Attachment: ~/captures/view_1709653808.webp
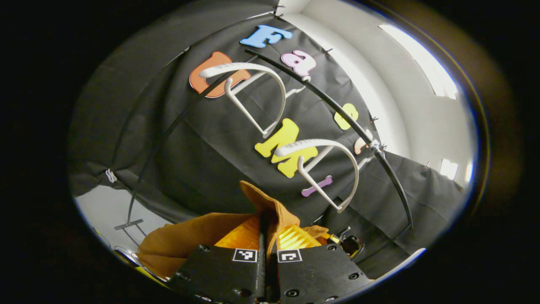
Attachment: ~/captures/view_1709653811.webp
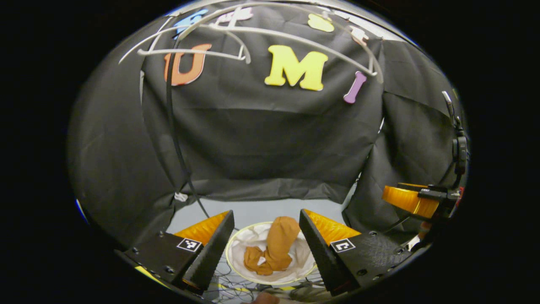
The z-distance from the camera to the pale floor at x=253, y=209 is 37.7 inches.
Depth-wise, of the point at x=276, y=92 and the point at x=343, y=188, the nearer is the point at x=276, y=92.
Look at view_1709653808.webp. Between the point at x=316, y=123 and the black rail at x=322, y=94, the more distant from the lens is the point at x=316, y=123.
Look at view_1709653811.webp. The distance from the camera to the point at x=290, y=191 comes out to 40.8 inches.
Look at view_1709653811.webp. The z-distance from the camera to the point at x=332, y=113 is 26.9 inches.
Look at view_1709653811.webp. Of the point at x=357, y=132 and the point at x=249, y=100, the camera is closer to the point at x=249, y=100.
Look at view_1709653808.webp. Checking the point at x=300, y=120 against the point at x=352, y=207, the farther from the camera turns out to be the point at x=352, y=207.
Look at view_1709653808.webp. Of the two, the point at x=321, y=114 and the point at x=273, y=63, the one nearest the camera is the point at x=273, y=63.
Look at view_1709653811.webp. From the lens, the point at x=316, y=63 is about 19.9 inches away.
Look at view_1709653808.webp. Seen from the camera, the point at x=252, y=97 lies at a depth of 24.4 inches.
